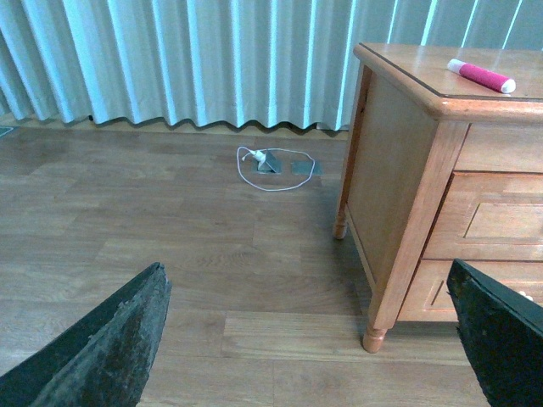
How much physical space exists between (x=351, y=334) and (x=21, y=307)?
0.727m

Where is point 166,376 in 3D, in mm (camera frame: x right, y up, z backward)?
(-194, -312, -624)

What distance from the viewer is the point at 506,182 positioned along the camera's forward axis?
44.0 centimetres

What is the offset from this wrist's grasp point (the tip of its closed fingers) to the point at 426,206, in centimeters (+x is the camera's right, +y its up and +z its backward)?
(20.1, 2.1, -35.7)

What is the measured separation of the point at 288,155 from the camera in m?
1.448

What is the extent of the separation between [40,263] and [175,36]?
1040 mm

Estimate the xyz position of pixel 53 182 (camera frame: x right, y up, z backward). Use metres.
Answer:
(-0.776, 0.091, -1.197)

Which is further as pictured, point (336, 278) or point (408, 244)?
point (336, 278)

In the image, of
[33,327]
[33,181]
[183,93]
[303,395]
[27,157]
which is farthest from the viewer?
[183,93]

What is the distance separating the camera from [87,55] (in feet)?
4.721

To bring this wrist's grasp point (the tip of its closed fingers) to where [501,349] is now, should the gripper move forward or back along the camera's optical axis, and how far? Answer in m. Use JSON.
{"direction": "back", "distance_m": 0.023}

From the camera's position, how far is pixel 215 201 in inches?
44.44

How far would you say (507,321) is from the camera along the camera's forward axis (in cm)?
7.6

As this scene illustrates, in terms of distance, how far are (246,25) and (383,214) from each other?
3.751 ft

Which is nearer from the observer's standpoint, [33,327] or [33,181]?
[33,327]

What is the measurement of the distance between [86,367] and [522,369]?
9.0 centimetres

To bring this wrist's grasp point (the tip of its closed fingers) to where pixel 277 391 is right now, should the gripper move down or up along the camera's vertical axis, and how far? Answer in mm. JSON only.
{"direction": "down", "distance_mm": 311}

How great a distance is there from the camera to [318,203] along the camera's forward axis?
1.140 meters

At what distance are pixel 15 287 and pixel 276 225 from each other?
67.6cm

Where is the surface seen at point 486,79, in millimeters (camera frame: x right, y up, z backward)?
(262, 157, -407)

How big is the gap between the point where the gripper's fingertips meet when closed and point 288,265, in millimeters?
794

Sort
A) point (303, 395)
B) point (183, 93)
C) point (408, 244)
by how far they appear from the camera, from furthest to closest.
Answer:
point (183, 93) > point (303, 395) > point (408, 244)

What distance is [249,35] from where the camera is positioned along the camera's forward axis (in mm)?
1406

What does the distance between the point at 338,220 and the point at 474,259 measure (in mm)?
449

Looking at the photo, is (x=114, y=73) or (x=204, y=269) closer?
(x=204, y=269)

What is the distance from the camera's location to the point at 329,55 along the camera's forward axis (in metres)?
1.455

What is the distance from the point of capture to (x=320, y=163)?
1.394 meters
